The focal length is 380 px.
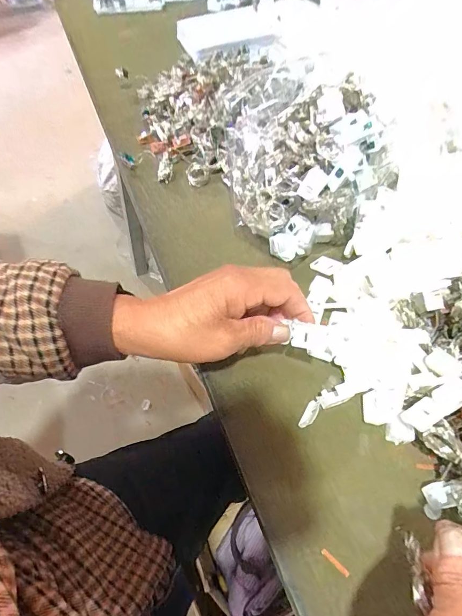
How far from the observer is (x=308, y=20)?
749 mm

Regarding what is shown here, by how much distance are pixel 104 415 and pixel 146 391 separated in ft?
0.488

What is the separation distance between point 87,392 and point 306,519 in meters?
0.914

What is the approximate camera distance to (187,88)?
527mm

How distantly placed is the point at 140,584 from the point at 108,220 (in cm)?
131.8

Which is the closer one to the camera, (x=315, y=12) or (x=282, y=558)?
(x=282, y=558)

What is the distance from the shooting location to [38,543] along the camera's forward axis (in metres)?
0.274

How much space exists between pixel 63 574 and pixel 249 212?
0.377 m

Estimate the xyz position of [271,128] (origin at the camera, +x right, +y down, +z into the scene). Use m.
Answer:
(0.040, -0.192, 0.471)

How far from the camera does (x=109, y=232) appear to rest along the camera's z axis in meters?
1.432

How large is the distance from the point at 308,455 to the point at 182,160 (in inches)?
15.05

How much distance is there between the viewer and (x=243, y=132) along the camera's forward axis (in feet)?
1.550

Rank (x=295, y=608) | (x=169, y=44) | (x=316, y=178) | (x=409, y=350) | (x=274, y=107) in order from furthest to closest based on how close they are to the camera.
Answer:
(x=169, y=44) → (x=274, y=107) → (x=316, y=178) → (x=409, y=350) → (x=295, y=608)

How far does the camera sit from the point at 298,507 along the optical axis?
272 millimetres

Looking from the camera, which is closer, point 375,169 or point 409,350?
point 409,350

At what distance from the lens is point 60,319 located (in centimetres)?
26.3

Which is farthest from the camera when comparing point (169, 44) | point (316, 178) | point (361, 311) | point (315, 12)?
point (169, 44)

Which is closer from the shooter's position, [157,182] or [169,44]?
[157,182]

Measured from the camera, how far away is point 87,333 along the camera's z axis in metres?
0.274

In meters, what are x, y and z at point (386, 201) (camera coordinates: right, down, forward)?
(0.156, -0.103, 0.438)

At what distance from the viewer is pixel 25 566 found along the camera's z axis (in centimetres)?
22.9

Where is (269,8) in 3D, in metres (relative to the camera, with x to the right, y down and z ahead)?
(0.058, -0.503, 0.766)

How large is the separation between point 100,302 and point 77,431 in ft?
2.843
